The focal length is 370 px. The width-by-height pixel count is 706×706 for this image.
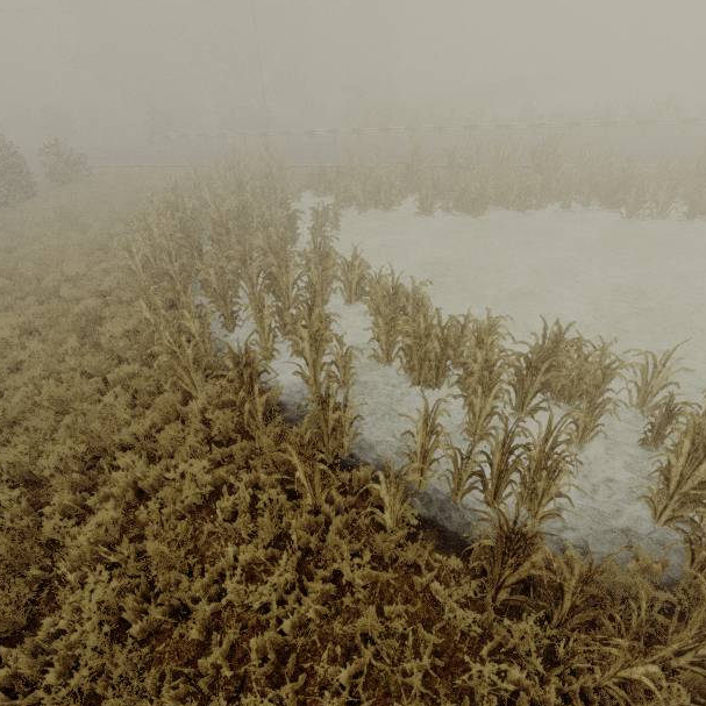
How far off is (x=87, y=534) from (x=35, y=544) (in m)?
0.63

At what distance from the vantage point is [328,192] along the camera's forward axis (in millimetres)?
19291

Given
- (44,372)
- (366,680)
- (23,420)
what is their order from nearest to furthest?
(366,680), (23,420), (44,372)

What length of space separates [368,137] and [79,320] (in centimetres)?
2618

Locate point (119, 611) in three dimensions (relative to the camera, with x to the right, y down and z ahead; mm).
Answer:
(-2822, 3128, 4495)

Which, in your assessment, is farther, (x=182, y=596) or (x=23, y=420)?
(x=23, y=420)

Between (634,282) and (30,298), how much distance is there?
1760 centimetres

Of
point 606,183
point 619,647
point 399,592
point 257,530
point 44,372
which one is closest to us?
point 619,647

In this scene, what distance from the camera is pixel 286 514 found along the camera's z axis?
16.6ft

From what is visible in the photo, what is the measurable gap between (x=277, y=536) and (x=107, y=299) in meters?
9.09

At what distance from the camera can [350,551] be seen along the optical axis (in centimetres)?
479

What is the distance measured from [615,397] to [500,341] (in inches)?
106

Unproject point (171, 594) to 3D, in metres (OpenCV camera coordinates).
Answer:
(-2.19, 2.94, 4.49)

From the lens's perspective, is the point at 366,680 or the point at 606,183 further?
the point at 606,183

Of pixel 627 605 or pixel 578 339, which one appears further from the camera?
pixel 578 339

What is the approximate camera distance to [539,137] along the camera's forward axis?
81.0ft

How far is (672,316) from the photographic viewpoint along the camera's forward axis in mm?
9379

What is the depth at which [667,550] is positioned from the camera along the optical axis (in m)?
4.67

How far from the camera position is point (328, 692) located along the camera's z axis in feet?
12.1

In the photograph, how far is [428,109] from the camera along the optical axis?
32.7 metres

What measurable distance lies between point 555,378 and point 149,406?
775 cm
